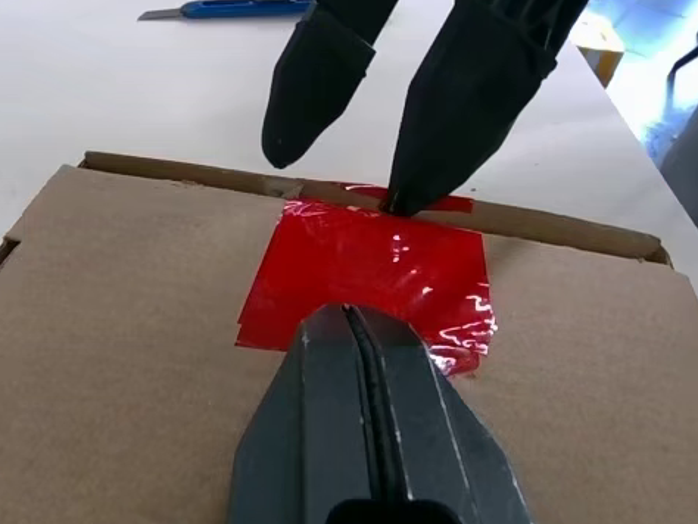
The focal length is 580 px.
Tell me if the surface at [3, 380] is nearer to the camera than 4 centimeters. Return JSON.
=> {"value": false}
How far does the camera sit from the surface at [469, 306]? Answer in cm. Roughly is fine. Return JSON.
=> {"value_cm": 12}
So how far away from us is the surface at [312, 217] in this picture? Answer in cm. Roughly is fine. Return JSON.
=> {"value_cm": 13}
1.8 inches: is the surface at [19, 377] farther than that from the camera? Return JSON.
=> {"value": true}
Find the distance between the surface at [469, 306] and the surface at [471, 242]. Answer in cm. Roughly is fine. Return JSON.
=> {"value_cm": 2}
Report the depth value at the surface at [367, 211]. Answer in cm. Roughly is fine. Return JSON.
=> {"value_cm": 13}
